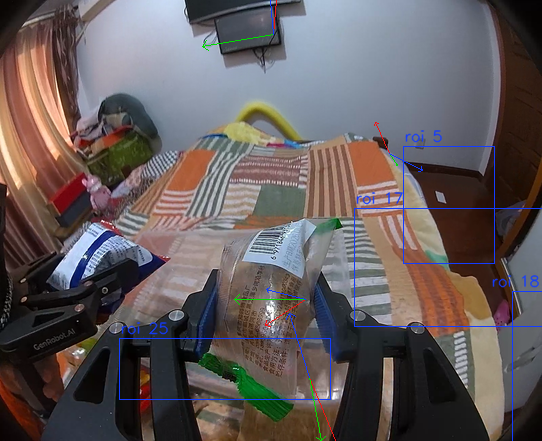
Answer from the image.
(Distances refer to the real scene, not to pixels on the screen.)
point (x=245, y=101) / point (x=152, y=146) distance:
92.6 cm
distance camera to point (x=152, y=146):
157.7 cm
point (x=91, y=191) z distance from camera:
78.3 cm
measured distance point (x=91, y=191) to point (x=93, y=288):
105.5 cm
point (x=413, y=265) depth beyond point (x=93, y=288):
12.2 cm
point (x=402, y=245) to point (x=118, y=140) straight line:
173.9 cm
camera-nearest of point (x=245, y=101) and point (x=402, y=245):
point (x=402, y=245)
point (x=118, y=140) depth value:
119.6 cm
